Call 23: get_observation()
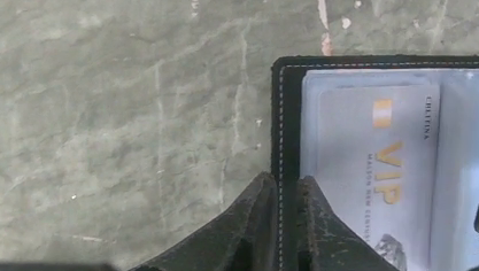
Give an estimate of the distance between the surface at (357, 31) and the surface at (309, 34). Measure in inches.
0.8

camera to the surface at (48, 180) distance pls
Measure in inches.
7.5

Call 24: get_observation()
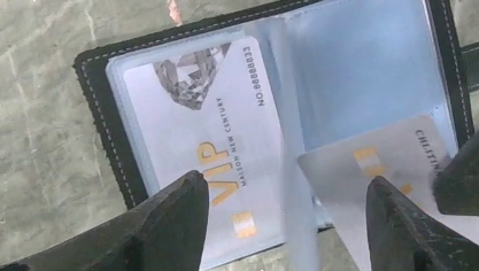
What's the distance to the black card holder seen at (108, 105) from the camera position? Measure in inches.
8.1

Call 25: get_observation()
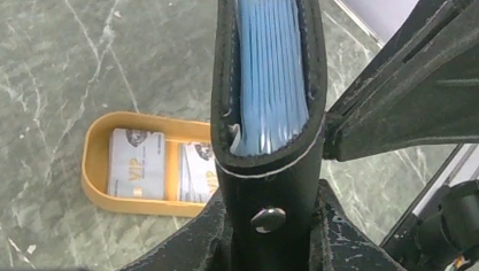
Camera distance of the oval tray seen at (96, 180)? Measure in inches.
20.9

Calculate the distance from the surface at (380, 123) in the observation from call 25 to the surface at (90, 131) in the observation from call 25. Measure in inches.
17.3

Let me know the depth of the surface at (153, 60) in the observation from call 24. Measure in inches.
7.8

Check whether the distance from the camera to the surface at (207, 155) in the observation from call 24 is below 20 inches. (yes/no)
yes

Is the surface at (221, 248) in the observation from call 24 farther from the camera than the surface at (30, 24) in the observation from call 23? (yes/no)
yes

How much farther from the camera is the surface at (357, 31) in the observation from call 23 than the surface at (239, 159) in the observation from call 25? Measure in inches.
4.3

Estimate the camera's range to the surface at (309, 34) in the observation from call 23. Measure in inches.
7.5

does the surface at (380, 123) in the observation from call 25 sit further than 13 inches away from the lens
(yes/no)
no

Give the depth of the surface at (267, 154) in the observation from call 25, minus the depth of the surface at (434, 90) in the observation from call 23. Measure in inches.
-4.4

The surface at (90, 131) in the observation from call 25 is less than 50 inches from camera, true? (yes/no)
yes

